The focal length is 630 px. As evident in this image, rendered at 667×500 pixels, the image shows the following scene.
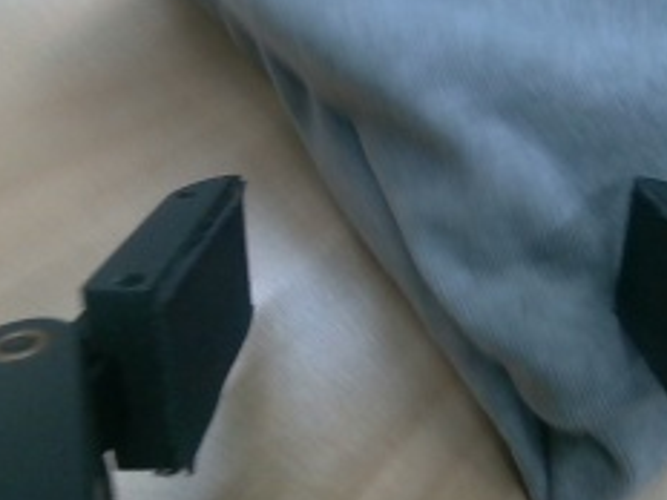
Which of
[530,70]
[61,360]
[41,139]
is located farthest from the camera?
[41,139]

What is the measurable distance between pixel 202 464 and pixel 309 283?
41mm

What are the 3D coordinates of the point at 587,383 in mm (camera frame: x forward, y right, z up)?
(96, 40, -21)

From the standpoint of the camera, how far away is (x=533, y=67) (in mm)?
97

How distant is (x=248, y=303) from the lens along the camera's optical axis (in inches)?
4.10

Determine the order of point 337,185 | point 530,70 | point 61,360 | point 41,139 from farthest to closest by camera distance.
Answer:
1. point 41,139
2. point 337,185
3. point 530,70
4. point 61,360

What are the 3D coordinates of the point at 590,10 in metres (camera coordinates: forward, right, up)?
(0.103, 0.045, 0.042)

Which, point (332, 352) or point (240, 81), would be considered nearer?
point (332, 352)

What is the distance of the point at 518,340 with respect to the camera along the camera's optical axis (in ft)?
0.318

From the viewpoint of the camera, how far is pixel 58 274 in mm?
135

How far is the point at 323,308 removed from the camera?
0.134m

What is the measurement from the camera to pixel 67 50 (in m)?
0.156

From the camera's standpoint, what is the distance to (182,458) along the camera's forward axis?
7.8cm

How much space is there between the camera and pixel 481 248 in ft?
0.322

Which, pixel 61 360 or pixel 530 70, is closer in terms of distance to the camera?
pixel 61 360

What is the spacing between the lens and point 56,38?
6.19 inches

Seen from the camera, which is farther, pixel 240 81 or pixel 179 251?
pixel 240 81

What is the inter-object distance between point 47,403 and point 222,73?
108mm

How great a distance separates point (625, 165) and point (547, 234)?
1.9 cm

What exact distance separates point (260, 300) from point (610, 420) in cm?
7.2

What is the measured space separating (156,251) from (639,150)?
3.07 inches

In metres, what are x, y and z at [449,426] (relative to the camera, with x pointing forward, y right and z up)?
(0.125, 0.024, -0.035)

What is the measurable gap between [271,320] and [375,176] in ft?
0.134
